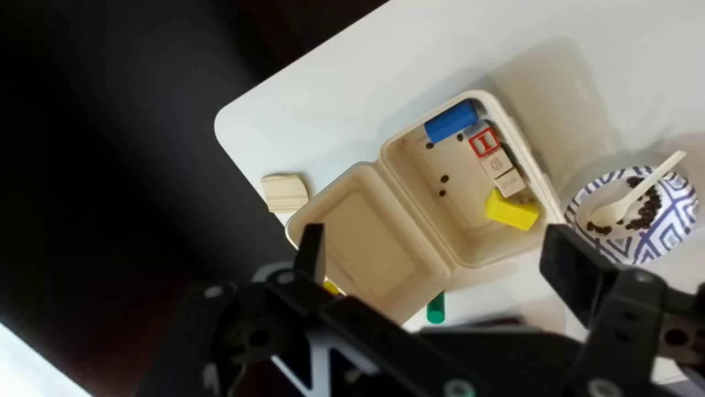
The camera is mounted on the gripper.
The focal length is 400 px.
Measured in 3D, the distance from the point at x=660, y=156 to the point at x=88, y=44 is 1038 millimeters.
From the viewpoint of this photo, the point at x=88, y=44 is 851 millimeters away.
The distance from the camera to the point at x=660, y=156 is 496 millimeters.
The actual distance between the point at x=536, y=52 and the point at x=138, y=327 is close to 931 millimeters.
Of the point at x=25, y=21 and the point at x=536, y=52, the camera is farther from the point at x=25, y=21.
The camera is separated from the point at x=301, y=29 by 896 millimeters.
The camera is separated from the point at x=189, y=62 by 852 millimeters.
